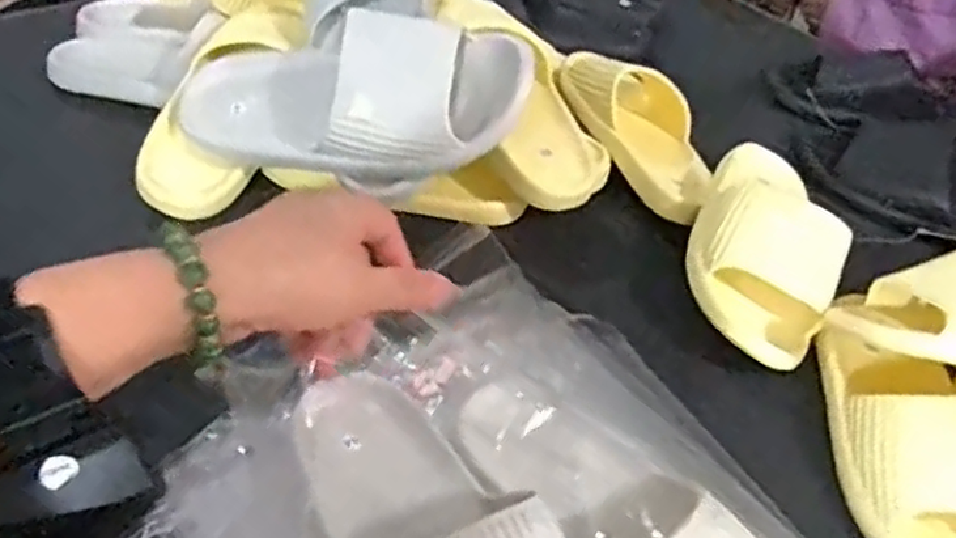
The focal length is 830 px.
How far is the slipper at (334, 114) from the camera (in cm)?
65.5
